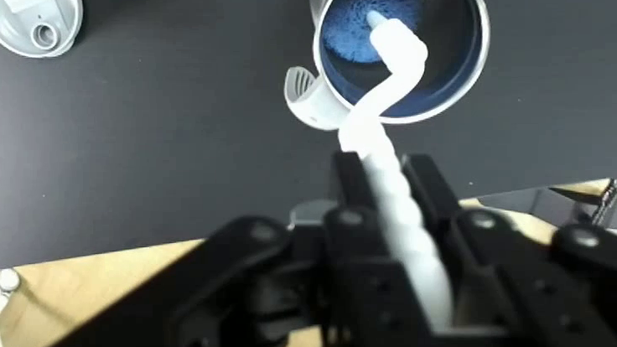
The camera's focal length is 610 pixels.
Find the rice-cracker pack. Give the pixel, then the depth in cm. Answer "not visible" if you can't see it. not visible
Any lid in view? Yes or no? Yes.
Who's closer to the camera, the spot at pixel column 288, row 266 or the black table located at column 202, row 123? Answer "not visible" if you can't see it. The spot at pixel column 288, row 266 is closest.
